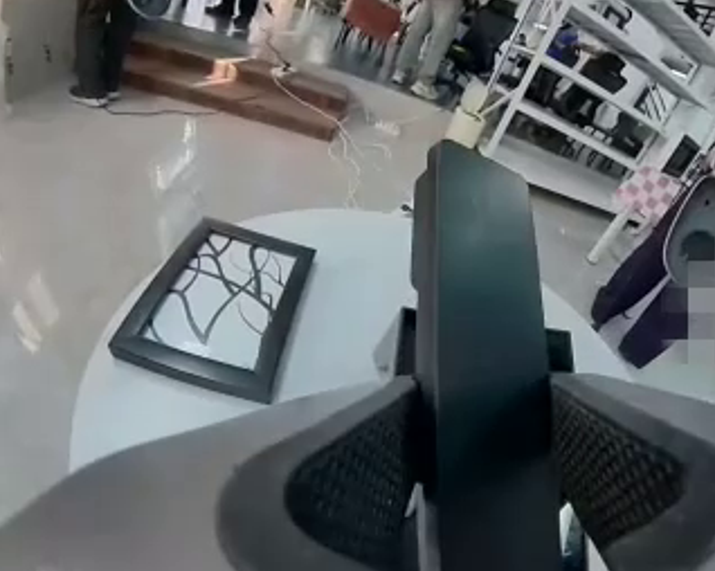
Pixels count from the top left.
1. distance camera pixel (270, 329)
27.2 centimeters.
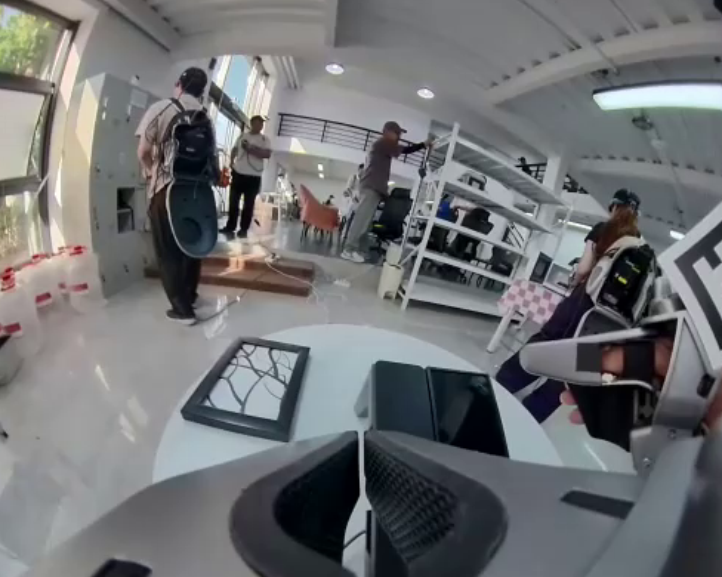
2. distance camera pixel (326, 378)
28.6 centimeters.
